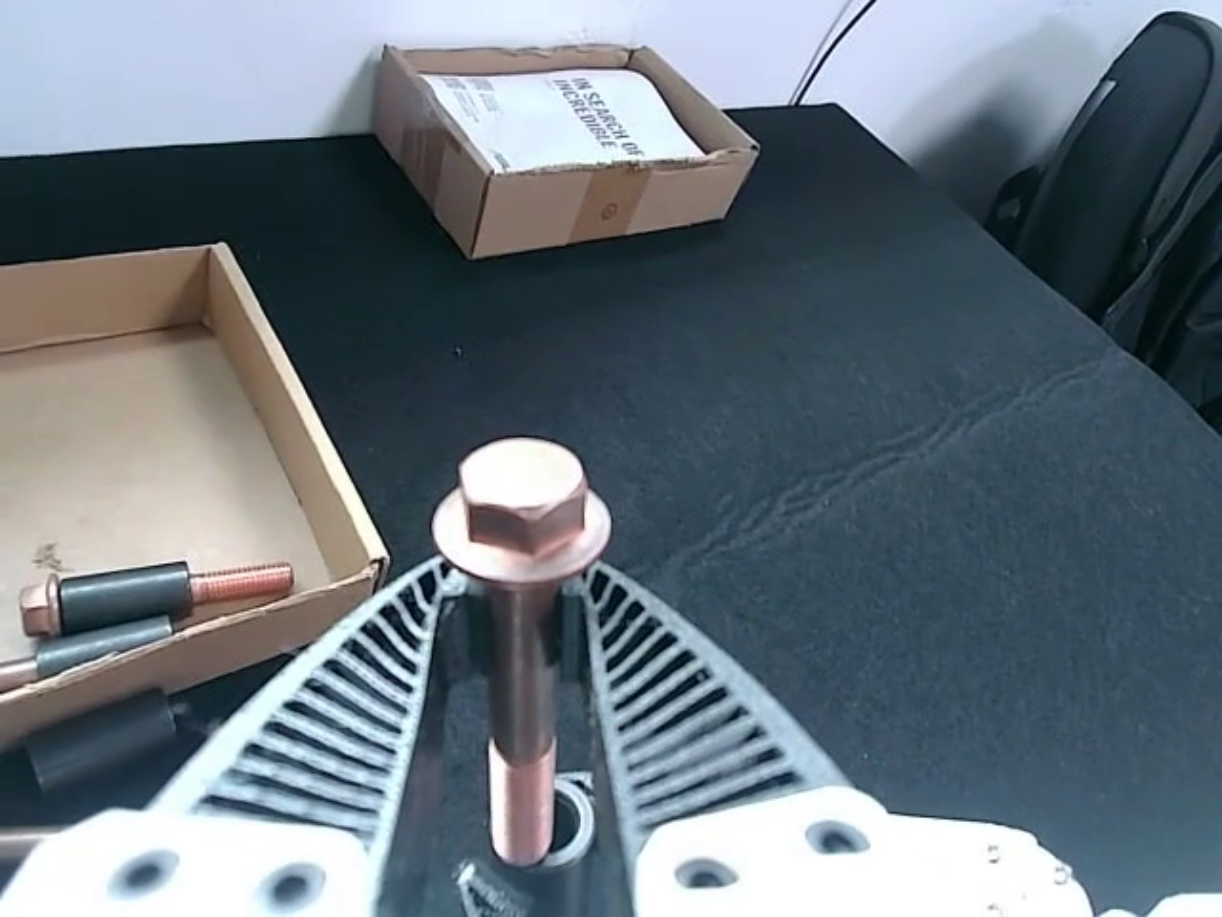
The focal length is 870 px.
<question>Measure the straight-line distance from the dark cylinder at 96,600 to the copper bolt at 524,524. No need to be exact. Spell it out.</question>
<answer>Twenty-one centimetres.</answer>
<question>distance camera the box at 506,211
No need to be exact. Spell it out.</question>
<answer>Forty-seven centimetres.</answer>
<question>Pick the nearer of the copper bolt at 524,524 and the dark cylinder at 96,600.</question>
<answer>The copper bolt.</answer>
